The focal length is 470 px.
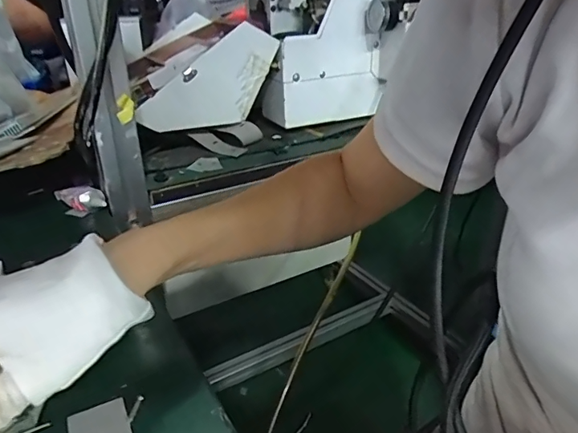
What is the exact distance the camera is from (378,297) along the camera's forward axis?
122.3 centimetres

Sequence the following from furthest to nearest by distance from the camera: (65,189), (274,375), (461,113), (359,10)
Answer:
1. (274,375)
2. (359,10)
3. (65,189)
4. (461,113)

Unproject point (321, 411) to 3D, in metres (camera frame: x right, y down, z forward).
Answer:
(0.083, 0.497, 1.197)

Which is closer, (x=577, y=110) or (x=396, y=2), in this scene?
(x=577, y=110)

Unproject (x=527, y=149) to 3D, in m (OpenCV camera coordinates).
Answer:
(0.094, -0.026, 0.186)

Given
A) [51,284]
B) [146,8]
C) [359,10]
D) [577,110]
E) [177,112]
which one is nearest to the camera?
[577,110]

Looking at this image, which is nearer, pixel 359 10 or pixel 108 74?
pixel 108 74

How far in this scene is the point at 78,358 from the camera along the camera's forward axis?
23.8 cm

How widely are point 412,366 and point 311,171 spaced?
110.9 cm

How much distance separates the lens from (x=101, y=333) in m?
0.242

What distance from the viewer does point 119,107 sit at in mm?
438

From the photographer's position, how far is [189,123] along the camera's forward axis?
56.3 cm

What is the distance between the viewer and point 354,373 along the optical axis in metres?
1.243

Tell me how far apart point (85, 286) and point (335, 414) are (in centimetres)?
110.7

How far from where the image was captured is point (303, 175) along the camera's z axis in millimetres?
356

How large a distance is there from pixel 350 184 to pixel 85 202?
10.61 inches

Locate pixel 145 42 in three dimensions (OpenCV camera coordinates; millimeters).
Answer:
(-216, -263, 711)

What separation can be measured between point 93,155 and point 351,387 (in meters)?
0.996

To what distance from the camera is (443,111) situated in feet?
0.714

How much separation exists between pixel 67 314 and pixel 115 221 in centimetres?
26.5

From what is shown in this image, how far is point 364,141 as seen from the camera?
359mm

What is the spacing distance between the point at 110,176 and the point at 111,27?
0.469 ft

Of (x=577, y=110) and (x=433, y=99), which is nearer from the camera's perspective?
(x=577, y=110)
